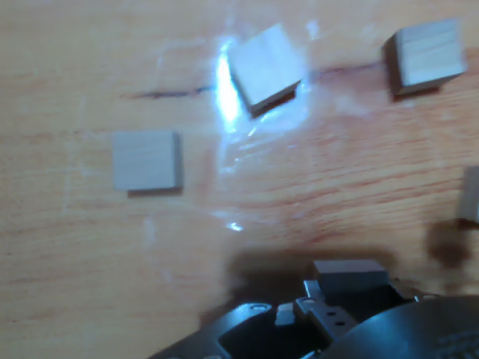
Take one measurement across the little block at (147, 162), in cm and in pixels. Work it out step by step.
True size ≈ 3.0 cm
Opposite edges: (146, 130), (148, 190)
Size in the image = √((148 − 146)² + (190 − 130)²) = 60 px
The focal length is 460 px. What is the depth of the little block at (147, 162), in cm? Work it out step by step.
Depth = focal length × true size / size in the image = 460 × 3.0 / 60 = 23.0 cm
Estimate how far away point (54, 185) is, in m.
0.26
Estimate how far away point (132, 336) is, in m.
0.27
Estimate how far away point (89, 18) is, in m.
0.26
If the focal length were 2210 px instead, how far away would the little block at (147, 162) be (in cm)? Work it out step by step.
Depth = focal length × true size / size in the image = 2210 × 3.0 / 60 = 110.5 cm
